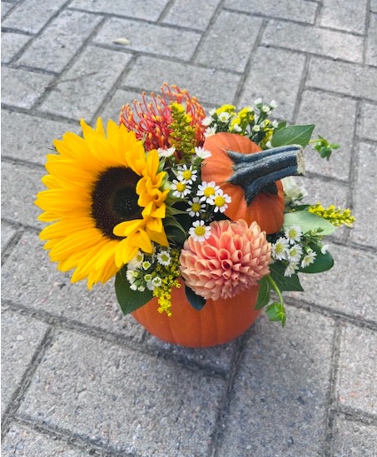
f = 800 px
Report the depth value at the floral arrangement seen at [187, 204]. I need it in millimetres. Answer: 742 mm
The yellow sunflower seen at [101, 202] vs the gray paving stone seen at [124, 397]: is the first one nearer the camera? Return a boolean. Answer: True
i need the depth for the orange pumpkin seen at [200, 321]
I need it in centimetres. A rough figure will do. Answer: 84 cm
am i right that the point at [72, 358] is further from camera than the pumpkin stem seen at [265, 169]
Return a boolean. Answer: True
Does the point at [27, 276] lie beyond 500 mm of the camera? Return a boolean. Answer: True
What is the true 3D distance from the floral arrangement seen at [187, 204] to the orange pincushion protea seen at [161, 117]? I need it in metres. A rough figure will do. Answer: 0.09 m
